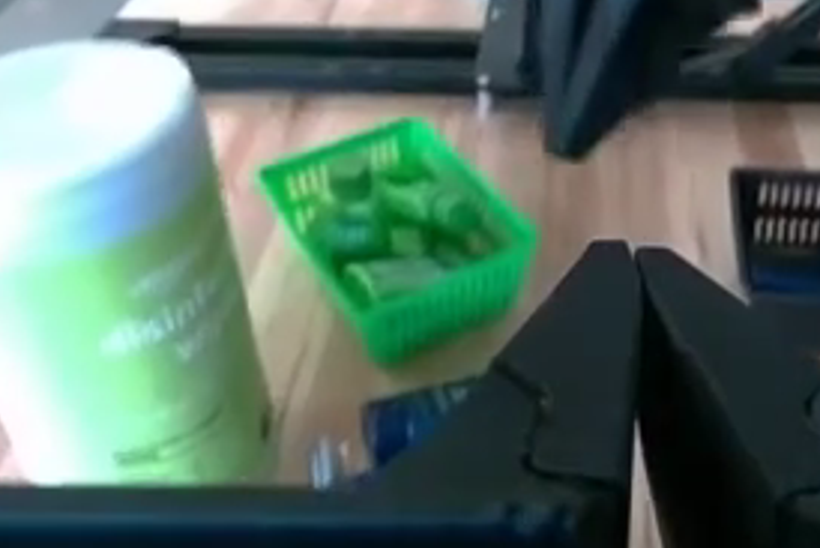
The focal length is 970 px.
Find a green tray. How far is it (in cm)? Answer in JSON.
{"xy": [399, 324], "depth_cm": 51.3}
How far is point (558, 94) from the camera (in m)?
0.318
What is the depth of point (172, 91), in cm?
36.7
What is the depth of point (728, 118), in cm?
74.3
